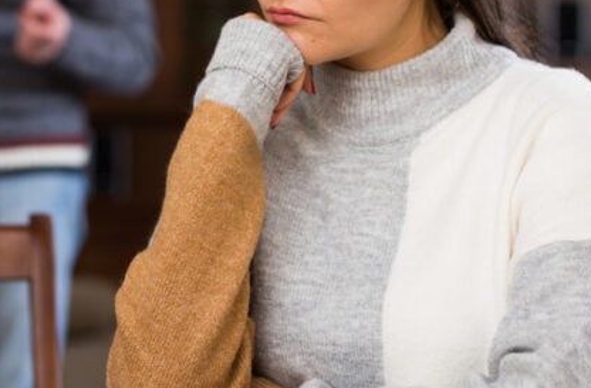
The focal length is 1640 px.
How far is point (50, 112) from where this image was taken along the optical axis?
102 inches

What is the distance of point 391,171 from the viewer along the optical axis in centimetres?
134

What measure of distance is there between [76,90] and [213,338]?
145cm

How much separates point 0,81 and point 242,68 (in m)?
1.37

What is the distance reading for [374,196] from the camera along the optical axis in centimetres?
133

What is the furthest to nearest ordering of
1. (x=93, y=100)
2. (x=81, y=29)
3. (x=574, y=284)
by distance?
(x=93, y=100) > (x=81, y=29) > (x=574, y=284)

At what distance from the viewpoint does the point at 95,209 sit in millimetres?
5989

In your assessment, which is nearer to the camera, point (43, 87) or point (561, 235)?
point (561, 235)

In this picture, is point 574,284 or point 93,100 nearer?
point 574,284

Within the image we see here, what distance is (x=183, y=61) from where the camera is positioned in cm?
601

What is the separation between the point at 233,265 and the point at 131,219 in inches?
188

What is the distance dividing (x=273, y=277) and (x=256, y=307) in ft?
0.09

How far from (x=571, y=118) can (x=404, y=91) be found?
0.52 feet

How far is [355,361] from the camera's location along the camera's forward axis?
50.3 inches

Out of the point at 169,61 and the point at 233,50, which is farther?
the point at 169,61

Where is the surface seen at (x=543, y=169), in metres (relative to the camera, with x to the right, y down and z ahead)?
(0.19, -0.02, 1.24)

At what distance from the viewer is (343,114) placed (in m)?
1.38

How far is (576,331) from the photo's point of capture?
1.13 metres

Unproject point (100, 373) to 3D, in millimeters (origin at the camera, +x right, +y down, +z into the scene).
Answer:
(-478, 437, 4017)

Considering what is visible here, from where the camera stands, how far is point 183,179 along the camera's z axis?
4.08 feet

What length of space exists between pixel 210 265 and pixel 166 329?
6 centimetres

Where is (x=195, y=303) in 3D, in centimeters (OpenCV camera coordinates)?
(-8, 8, 124)

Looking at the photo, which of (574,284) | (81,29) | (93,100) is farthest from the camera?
(93,100)
